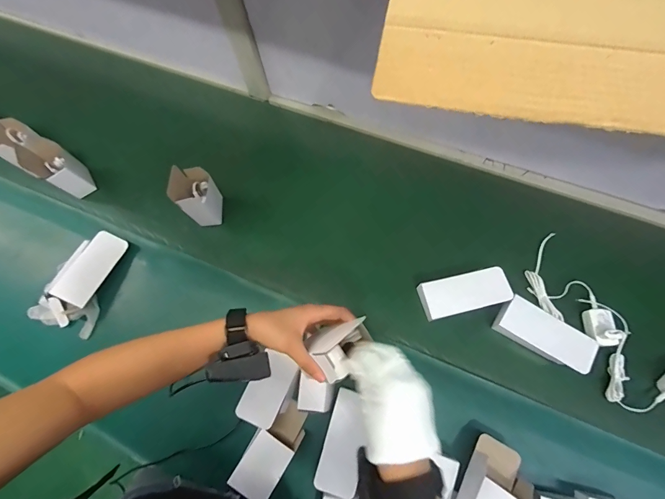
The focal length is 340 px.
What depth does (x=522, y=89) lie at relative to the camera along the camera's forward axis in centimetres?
24.2

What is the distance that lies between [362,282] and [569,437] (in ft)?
1.502

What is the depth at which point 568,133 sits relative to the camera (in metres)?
0.646

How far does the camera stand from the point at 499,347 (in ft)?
2.069

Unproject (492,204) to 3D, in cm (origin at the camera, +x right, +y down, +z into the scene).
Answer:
(34.8, -9.8, 74.9)

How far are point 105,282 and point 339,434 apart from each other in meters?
0.517

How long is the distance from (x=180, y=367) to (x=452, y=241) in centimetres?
61.0

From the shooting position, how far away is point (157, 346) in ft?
1.282

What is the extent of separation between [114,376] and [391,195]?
24.93 inches

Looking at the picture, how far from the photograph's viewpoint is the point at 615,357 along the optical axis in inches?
22.84

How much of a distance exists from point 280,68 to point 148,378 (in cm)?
64.1

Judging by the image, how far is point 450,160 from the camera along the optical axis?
0.757 metres

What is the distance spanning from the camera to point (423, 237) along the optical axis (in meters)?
0.799

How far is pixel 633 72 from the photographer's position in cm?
23.5

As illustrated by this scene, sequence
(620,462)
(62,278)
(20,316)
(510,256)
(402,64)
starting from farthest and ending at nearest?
(20,316) → (510,256) → (62,278) → (620,462) → (402,64)

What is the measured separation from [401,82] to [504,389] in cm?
54.6

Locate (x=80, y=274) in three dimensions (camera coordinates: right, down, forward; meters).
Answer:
(-0.482, 0.048, 0.660)

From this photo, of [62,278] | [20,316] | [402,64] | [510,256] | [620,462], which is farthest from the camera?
[20,316]

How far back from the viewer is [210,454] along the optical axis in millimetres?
551

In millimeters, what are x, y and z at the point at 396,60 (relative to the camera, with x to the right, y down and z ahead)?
(47, -139, 254)

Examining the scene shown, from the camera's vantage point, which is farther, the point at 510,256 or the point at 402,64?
the point at 510,256

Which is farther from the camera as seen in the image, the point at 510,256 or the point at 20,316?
the point at 20,316

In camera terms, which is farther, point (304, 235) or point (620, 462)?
point (304, 235)
